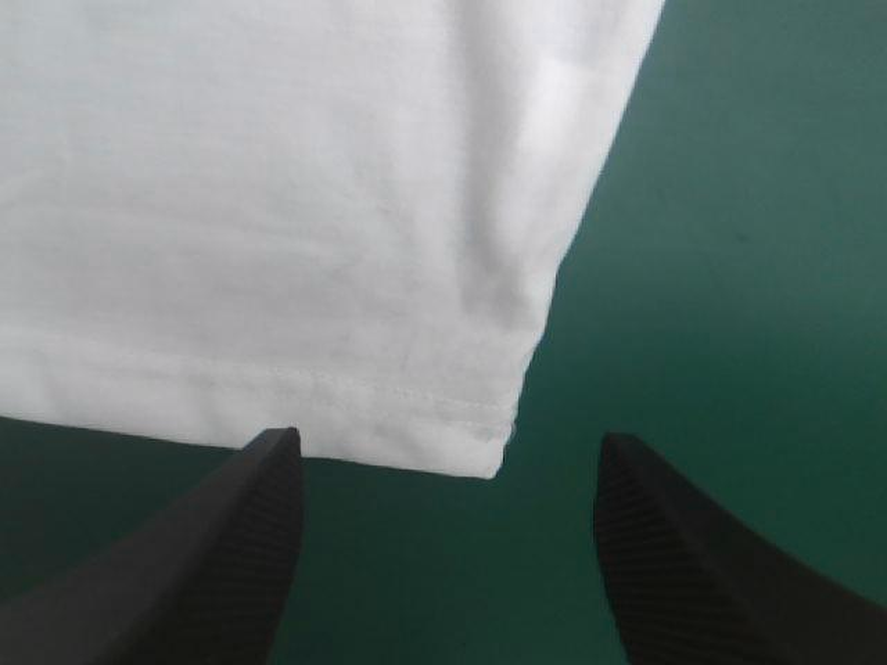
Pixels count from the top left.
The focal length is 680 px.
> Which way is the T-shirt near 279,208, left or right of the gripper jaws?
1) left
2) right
1
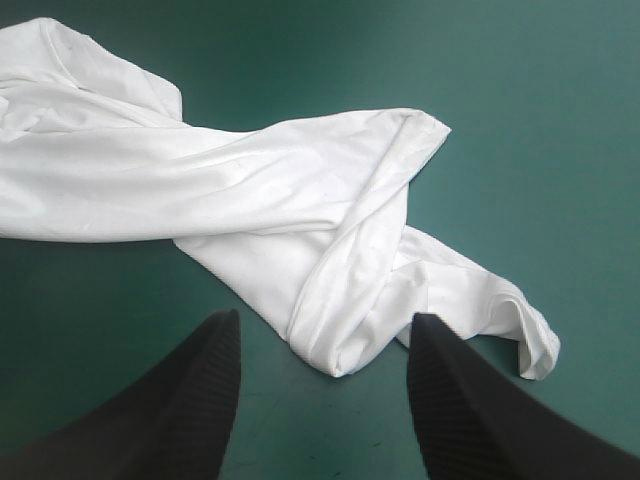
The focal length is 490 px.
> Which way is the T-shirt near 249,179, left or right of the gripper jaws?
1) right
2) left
2
